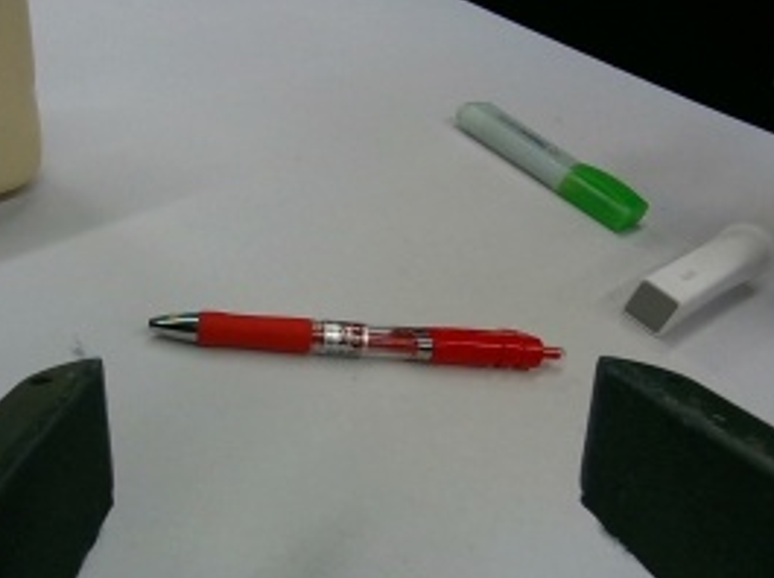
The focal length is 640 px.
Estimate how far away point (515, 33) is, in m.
0.549
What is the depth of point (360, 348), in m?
0.219
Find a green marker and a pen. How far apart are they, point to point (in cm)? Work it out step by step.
Green marker: at (588, 188), depth ≈ 32.6 cm
Pen: at (500, 348), depth ≈ 22.8 cm
Offset in the image plane ≈ 11.3 cm
Depth offset = 32.6 − 22.8 = 9.8 cm
Distance = √(offset in the image plane² + depth offset²) = √(11.3² + 9.8²) = 15.0 cm
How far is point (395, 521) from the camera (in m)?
0.179
